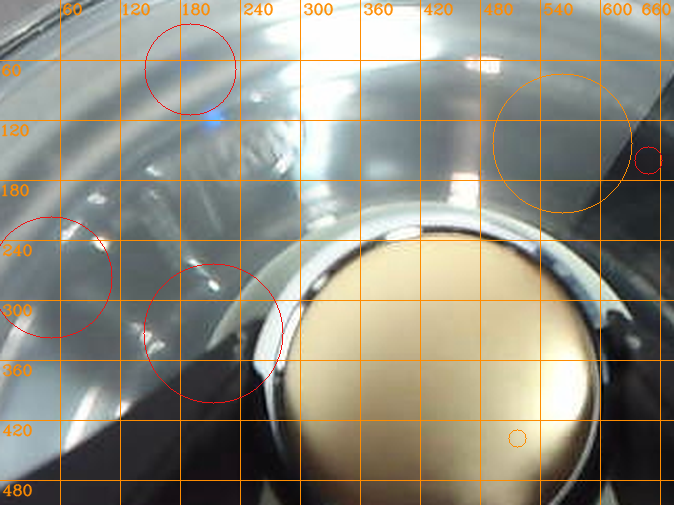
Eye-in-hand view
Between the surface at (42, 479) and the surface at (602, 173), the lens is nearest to the surface at (42, 479).
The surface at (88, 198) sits 18cm from the camera.
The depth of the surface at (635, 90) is 18cm.
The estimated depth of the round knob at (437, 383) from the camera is 11cm.
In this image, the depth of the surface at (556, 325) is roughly 11cm.
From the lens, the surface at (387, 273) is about 11cm away.
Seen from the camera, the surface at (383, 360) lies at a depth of 11cm.
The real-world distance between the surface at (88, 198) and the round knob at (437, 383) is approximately 9cm.
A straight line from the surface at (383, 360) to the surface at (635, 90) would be 10cm long.
